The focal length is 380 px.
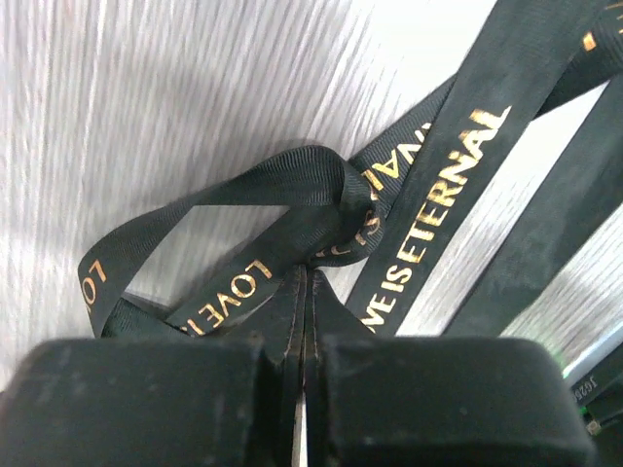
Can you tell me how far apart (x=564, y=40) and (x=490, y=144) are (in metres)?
0.034

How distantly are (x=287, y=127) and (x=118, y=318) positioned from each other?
104 mm

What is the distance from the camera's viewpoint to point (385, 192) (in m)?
0.131

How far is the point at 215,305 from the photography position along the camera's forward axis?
0.498 ft

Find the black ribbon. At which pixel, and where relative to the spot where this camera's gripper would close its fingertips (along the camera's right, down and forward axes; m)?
(321,195), offset (0.006, -0.031, -0.019)

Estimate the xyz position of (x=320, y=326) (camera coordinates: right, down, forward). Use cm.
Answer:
(0.2, 2.2, 8.8)

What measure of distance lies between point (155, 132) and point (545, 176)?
133 millimetres

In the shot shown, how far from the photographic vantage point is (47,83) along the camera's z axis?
0.384 ft

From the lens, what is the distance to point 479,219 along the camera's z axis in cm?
13.9

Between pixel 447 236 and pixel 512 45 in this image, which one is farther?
pixel 447 236

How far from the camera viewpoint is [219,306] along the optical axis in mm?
152

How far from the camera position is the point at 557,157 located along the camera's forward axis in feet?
0.419

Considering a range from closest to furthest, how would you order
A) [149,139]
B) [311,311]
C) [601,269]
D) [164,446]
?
[164,446] < [311,311] < [149,139] < [601,269]

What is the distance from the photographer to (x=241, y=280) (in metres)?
0.146

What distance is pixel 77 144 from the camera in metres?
0.126

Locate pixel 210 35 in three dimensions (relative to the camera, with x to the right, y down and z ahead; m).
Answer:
(-0.030, -0.058, 0.111)

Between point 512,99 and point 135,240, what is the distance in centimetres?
13.6

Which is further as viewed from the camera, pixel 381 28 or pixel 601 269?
pixel 601 269
